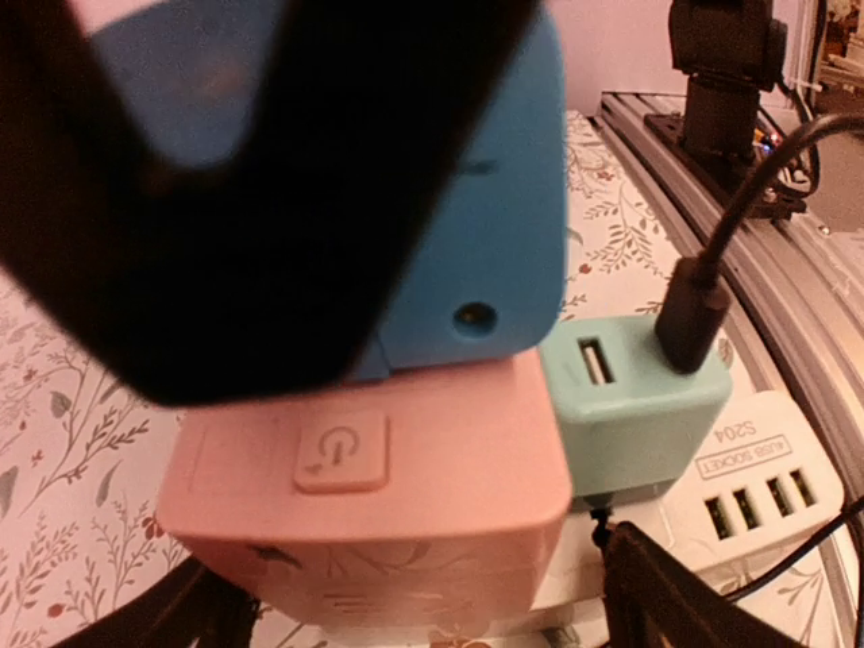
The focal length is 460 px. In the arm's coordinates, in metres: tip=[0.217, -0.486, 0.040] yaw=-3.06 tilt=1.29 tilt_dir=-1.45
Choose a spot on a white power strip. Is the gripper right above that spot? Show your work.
White power strip: pixel (760, 486)
Spot straight below the gripper: (429, 555)
Offset right in the image ≈ 0.091 m
Offset up in the image ≈ 0.009 m
Image right, in the arm's axes = (cos(yaw), sin(yaw)) = (cos(-3.06), sin(-3.06)) = (-0.997, -0.082)
Image up, in the arm's axes = (-sin(yaw), cos(yaw)) = (0.082, -0.997)
Move = offset right × image right + offset up × image up = 0.091 × (-0.997, -0.082) + 0.009 × (0.082, -0.997) = (-0.090, -0.016) m
Goal = tip + move = (0.217, -0.486) + (-0.090, -0.016) = (0.127, -0.502) m
Length of the move = √((-0.090)² + (-0.016)²) = 0.091 m
Lined up (within 0.02 m)? 0.091 ≥ 0.02, so no
